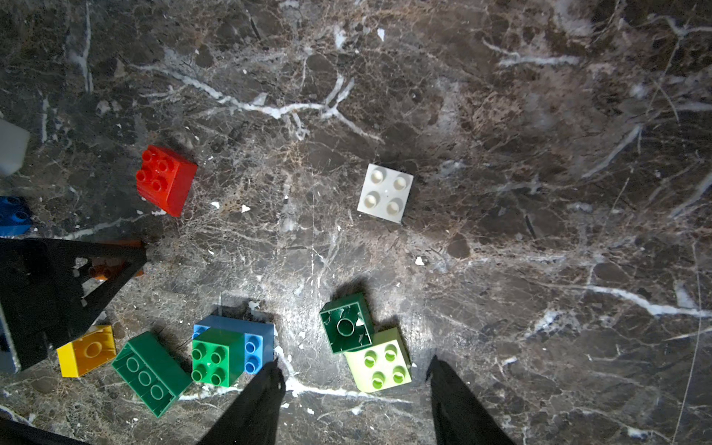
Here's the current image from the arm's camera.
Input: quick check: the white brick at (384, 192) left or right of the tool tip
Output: right
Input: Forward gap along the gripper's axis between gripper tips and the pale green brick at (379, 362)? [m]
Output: 0.062
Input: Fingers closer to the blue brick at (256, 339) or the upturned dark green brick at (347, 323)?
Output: upturned dark green brick
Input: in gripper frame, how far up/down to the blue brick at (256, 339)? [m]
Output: 0.078 down
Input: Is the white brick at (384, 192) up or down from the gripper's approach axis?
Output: up
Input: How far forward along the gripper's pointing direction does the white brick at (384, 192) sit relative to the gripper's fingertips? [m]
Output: 0.101
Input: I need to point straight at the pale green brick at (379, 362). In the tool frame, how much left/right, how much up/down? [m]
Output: 0.019 right / 0.077 down
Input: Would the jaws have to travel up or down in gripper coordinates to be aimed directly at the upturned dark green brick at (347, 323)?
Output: down
